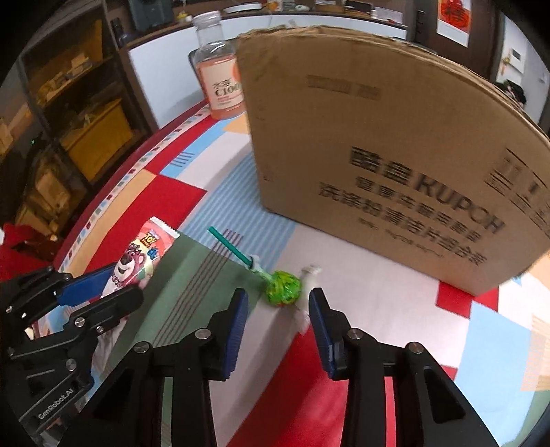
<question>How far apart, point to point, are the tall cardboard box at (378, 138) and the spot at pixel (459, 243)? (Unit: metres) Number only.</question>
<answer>0.089</answer>
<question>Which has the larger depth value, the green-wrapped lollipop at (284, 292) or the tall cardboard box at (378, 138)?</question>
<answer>green-wrapped lollipop</answer>
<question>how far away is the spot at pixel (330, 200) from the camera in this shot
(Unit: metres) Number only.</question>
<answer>0.139</answer>
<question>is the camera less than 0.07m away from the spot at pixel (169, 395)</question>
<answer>no</answer>
